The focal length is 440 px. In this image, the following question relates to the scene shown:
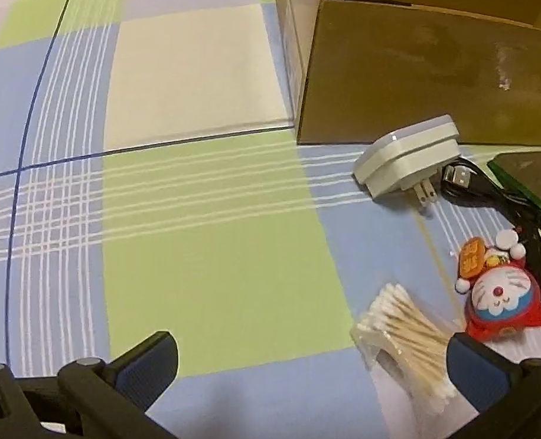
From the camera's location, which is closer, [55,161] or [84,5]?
[55,161]

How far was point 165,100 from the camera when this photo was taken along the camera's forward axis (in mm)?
344

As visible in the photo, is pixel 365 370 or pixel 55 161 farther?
pixel 55 161

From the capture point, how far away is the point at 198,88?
353 mm

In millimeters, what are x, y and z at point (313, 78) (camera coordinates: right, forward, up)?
(26, 268, 90)

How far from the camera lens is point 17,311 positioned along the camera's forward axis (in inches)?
9.76

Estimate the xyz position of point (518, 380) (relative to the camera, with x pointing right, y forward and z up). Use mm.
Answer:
(59, 88, -39)

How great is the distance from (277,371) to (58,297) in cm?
14.6

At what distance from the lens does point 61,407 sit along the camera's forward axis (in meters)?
0.09

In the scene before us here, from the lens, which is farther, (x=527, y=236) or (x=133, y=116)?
(x=133, y=116)

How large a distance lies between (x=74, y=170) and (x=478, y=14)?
0.47 m

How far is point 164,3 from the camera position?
41.7 cm

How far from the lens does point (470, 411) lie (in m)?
0.23

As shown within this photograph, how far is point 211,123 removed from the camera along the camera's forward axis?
0.33 m

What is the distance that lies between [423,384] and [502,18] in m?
0.46

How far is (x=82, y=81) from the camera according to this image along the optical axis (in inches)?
13.89

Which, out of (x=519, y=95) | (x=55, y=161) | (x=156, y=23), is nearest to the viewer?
(x=519, y=95)

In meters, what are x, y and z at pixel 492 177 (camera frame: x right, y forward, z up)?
(0.179, 0.324, 0.035)

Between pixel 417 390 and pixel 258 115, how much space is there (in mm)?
232

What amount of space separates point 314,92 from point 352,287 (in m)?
0.13

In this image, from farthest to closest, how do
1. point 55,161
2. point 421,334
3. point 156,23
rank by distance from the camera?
point 156,23 → point 55,161 → point 421,334

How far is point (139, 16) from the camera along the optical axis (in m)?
0.40

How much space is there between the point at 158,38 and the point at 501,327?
37.3cm
